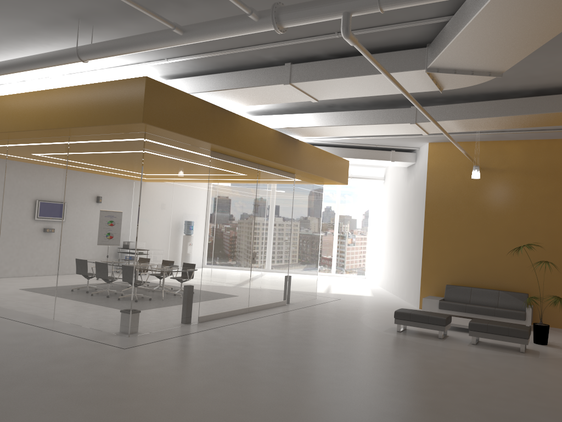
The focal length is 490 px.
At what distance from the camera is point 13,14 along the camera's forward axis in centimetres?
655

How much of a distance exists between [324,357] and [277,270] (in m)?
4.61

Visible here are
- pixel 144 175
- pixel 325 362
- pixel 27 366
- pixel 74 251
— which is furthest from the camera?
pixel 74 251

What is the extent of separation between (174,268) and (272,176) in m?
3.73

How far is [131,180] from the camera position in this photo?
25.9ft

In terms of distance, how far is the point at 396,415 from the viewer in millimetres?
5123

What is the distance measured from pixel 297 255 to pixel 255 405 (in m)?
7.53

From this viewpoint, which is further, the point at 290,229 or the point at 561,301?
the point at 290,229

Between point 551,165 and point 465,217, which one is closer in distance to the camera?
point 551,165

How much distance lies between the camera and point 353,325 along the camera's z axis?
1010 cm

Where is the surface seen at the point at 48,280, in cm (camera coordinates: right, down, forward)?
(-420, 125, 879)

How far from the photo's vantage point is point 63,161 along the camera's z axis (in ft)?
28.9

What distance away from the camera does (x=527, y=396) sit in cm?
607

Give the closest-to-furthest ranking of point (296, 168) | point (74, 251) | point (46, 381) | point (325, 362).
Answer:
point (46, 381) → point (325, 362) → point (74, 251) → point (296, 168)

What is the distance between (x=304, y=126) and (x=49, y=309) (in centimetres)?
602

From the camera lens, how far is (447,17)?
571 cm

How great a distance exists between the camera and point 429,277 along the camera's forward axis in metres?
13.0

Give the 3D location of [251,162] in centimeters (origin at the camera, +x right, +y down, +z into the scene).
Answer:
(-65, -104, 1055)

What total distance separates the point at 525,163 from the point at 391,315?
198 inches

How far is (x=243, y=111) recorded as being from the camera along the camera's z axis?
11.2m

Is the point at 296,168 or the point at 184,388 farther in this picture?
the point at 296,168

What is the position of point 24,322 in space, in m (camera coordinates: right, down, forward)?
(-4.36, 1.89, 8.28)

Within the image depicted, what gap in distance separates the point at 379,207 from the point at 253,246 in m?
9.63
